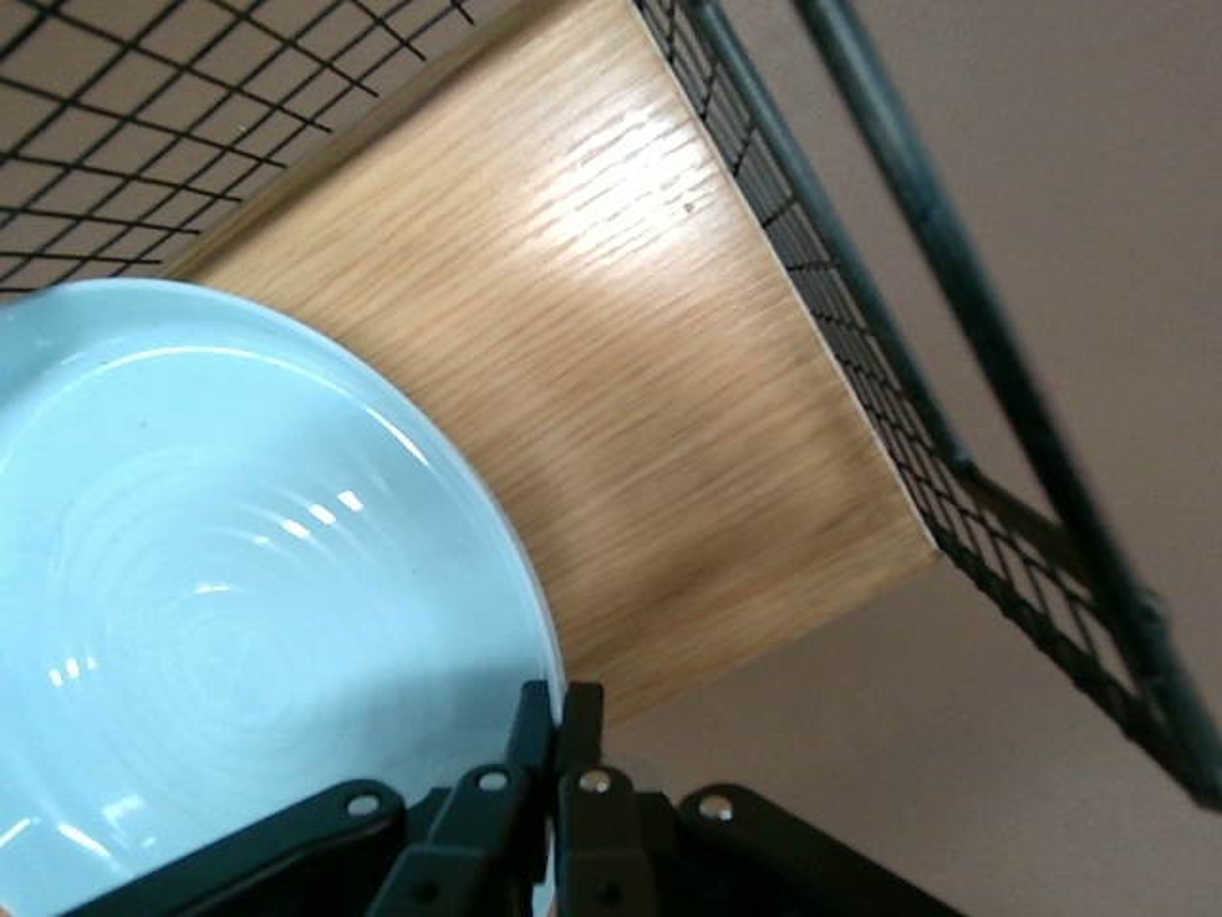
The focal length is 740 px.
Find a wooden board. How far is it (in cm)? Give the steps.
Position in the image: (531, 239)
Endpoints: (379, 109), (771, 646)
Span in the image = sqrt((771 - 379)^2 + (646 - 109)^2) = 665 px
Real span: about 14.9 cm
Distance = focal length * real span / span in the image = 740 * 14.9 / 665 = 16.6 cm
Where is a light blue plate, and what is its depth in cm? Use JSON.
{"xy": [270, 593], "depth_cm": 16.9}
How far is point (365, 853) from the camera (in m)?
0.104
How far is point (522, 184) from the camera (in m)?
0.156
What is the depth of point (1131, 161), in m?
0.290
